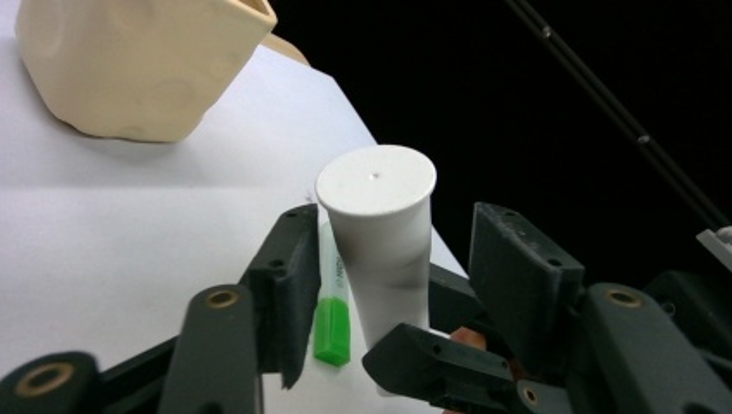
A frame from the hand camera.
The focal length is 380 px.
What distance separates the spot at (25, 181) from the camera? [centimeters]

17.2

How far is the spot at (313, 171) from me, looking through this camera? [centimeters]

38.2

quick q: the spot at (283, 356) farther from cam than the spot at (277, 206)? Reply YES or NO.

NO

